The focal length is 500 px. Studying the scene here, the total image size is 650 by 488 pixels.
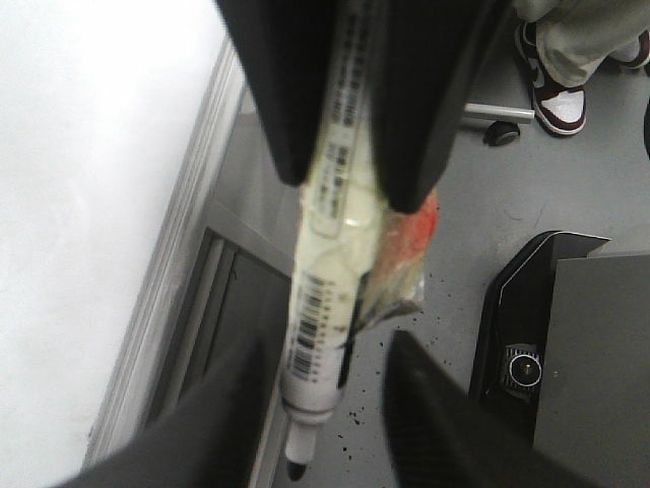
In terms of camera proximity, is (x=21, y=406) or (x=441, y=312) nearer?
(x=21, y=406)

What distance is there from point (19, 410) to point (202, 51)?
0.618 ft

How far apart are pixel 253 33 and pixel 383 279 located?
0.170ft

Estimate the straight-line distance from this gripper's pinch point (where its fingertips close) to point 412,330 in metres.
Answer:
0.96

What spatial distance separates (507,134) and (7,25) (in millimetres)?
1024

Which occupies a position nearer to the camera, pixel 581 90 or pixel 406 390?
pixel 406 390

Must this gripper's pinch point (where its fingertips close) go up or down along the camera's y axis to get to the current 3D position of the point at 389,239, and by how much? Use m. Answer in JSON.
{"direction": "up", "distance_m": 0.030}

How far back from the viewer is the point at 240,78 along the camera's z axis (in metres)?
0.28

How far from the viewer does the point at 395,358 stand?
9.8 cm

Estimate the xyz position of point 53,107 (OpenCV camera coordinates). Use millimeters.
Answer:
(-117, -50, 216)

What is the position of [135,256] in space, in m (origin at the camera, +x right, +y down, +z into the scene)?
(-0.092, 0.016, 0.242)

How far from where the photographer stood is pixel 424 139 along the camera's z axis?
0.242 feet

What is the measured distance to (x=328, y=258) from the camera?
0.09 meters

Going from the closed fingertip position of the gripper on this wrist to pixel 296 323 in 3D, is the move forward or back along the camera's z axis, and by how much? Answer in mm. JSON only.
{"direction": "back", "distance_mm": 18}

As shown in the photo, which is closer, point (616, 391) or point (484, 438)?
point (484, 438)

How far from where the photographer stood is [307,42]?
0.252ft

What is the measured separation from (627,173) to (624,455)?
70.9cm

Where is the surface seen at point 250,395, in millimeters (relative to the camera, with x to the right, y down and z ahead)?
(-13, 29, 85)

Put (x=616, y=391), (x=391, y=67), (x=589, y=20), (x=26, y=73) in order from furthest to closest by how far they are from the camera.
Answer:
(x=589, y=20)
(x=616, y=391)
(x=26, y=73)
(x=391, y=67)

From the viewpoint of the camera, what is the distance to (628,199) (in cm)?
105.8

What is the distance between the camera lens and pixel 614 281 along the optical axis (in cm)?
64.7

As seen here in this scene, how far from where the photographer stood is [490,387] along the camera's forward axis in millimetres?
876

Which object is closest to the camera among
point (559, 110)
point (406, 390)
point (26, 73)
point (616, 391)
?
point (406, 390)

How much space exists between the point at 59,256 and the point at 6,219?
1.00 inches

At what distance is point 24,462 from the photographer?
21.0 cm

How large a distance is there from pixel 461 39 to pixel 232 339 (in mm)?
415

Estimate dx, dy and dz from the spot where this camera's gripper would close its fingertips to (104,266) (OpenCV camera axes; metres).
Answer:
(-0.102, -0.013, 0.116)
